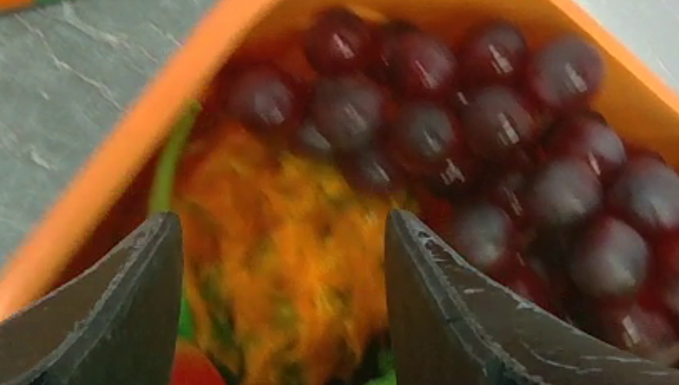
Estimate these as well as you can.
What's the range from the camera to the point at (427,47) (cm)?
20.0 cm
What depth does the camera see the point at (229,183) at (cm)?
22.4 cm
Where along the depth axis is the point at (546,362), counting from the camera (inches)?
3.1 in
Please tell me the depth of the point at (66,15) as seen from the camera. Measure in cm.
30.9 cm
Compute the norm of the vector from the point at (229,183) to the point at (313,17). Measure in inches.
2.3 in
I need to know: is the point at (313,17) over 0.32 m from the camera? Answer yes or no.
No
